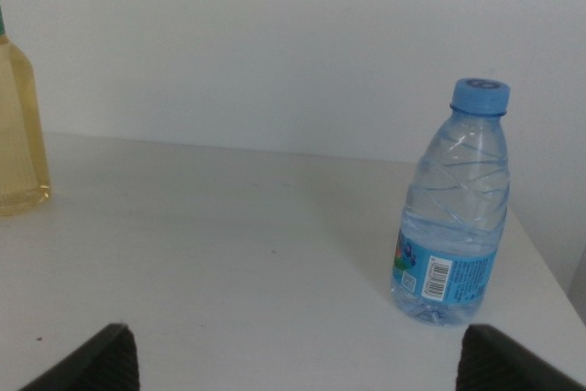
narrower than 5 cm, the bottle at pixel (x=455, y=209)? (Y/N) N
What's the overall length of the bottle at pixel (x=455, y=209)? I need it in centimetres. No need to be exact. Leave out the unit. 17
